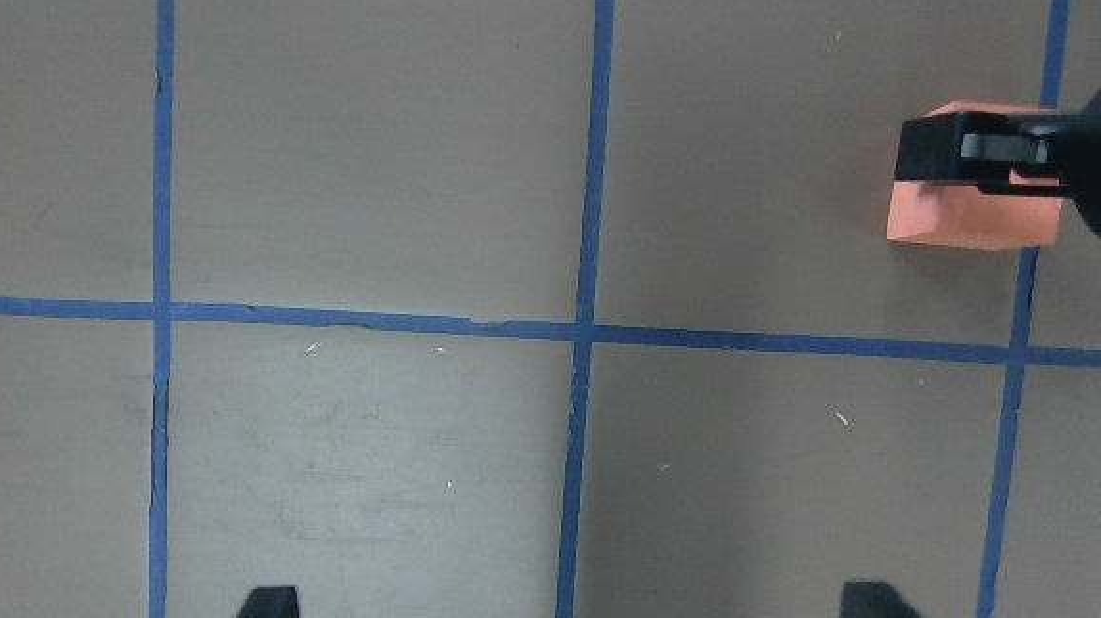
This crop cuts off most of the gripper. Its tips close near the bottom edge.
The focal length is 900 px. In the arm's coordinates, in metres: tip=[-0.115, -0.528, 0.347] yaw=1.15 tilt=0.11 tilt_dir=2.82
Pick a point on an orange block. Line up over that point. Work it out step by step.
Orange block: at (929, 215)
Where the gripper would land: (546, 397)
Offset right in the image ≈ 0.189 m
Offset up in the image ≈ 0.093 m
Image right, in the arm's axes = (cos(yaw), sin(yaw)) = (cos(1.15), sin(1.15)) = (0.408, 0.913)
Image up, in the arm's axes = (-sin(yaw), cos(yaw)) = (-0.913, 0.408)
Move = offset right * image right + offset up * image up = 0.189 * (0.408, 0.913) + 0.093 * (-0.913, 0.408) = (-0.008, 0.211) m
Goal = tip + move = (-0.115, -0.528) + (-0.008, 0.211) = (-0.123, -0.317) m
Length of the move = sqrt((-0.008)^2 + 0.211^2) = 0.211 m
Lined up before the move (within 0.02 m)? 0.211 >= 0.02, so no
